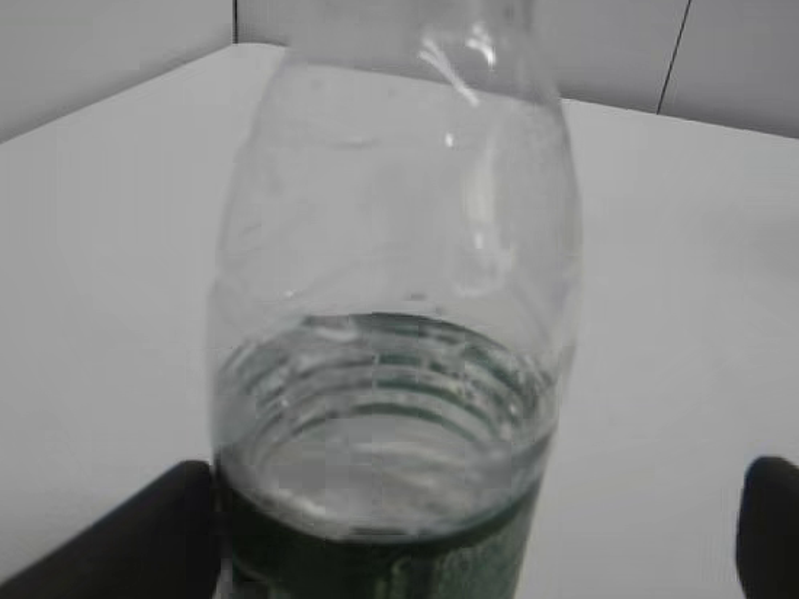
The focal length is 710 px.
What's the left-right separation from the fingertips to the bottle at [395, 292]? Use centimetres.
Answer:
left 3.5
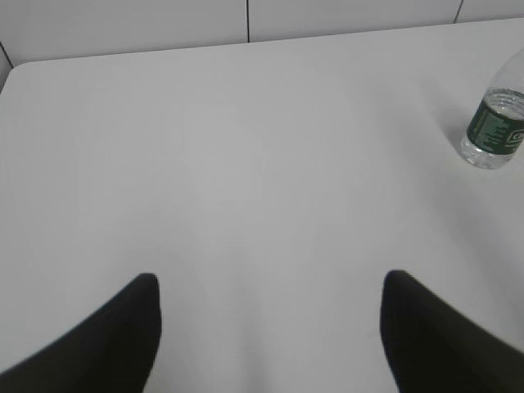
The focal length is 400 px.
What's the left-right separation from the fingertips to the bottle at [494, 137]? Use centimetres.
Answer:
right 25.8
